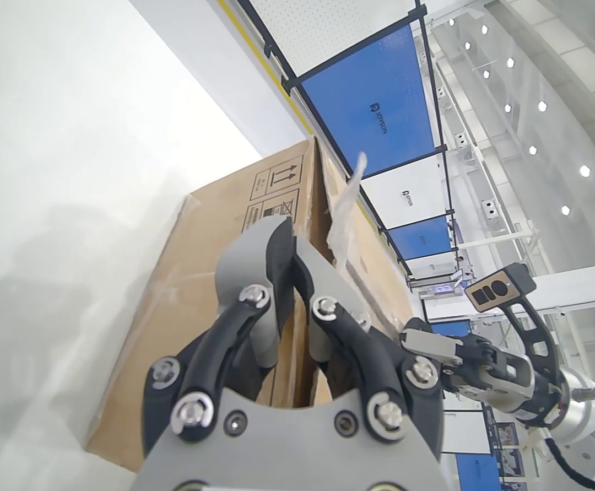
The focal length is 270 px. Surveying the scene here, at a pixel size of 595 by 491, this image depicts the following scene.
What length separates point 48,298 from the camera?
0.168 m

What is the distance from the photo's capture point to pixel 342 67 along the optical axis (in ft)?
7.002

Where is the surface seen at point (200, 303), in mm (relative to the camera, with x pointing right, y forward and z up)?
(-68, 183, -41)

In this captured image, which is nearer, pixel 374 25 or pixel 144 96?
pixel 144 96

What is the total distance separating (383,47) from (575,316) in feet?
24.948

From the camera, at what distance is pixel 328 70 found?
7.079 ft

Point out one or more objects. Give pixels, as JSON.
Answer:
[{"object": "box", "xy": [208, 289]}]

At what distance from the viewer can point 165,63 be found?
301 mm

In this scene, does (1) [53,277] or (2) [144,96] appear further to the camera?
(2) [144,96]

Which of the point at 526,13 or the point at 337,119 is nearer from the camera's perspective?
the point at 337,119

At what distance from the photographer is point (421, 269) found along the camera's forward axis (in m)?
5.972

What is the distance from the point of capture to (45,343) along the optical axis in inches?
6.37

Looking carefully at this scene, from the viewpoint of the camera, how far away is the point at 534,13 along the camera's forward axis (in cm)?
487.0

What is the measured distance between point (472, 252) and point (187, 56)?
6971mm

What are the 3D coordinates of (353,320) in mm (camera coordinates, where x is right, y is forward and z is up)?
(18, 84, -24)

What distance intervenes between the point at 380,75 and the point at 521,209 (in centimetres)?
644.8

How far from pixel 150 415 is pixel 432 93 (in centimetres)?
297.8

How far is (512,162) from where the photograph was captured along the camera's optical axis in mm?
6619
